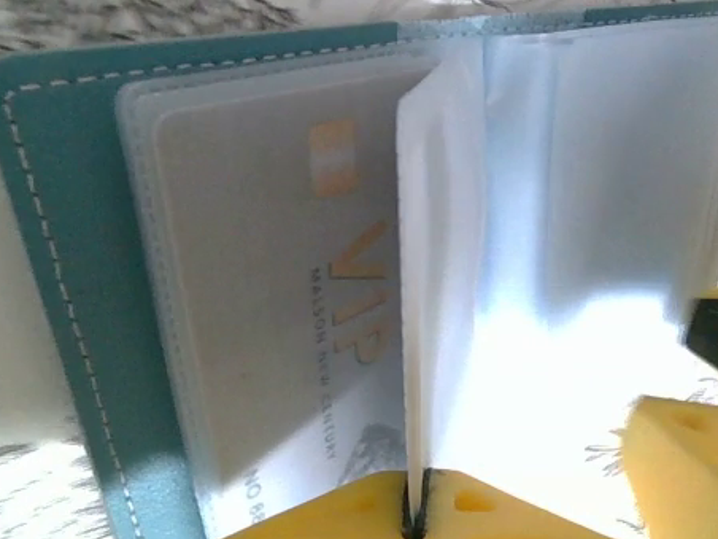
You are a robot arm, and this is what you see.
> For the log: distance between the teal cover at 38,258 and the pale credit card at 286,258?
3.4 cm
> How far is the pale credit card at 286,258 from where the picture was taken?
9.7 cm
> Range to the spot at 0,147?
8.0 cm
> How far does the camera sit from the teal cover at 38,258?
8.6 cm
